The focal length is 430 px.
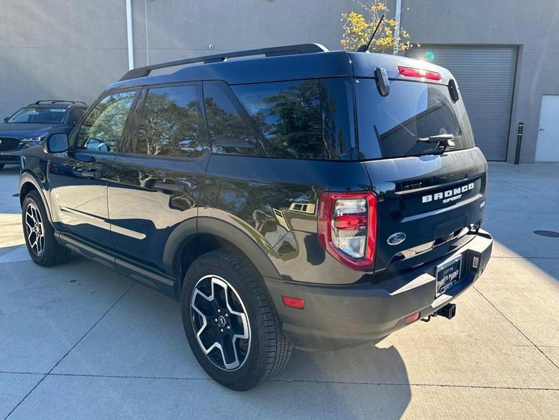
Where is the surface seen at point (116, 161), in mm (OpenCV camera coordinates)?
(-1260, -375, 3272)

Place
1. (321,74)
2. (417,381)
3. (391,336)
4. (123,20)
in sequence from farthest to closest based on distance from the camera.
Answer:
(123,20), (391,336), (417,381), (321,74)

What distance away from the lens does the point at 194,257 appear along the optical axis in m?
2.91

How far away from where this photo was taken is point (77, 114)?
11311 mm

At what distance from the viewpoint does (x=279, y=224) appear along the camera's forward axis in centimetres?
219

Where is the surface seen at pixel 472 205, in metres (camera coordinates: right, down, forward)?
(1.29, -0.03, 2.87)

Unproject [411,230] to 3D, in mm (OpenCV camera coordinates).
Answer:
(703, 107, 2269)

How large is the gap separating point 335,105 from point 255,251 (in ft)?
2.86

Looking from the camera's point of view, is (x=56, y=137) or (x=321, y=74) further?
(x=56, y=137)

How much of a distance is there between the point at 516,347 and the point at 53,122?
11.4 meters

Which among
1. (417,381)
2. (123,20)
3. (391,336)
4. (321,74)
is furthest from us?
(123,20)

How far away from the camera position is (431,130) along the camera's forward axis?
2.58 m

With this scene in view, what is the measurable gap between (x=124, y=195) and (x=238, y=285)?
1.30m

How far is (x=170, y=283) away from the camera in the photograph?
297 cm

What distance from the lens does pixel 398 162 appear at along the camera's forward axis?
2237mm

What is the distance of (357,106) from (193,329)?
5.74ft

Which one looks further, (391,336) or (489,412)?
(391,336)

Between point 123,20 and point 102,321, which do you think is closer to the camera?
point 102,321

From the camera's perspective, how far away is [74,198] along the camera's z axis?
150 inches

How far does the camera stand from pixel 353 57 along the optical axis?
219cm

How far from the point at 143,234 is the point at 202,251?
0.52m

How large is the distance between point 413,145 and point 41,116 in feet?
38.0

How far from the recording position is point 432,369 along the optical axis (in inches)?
114
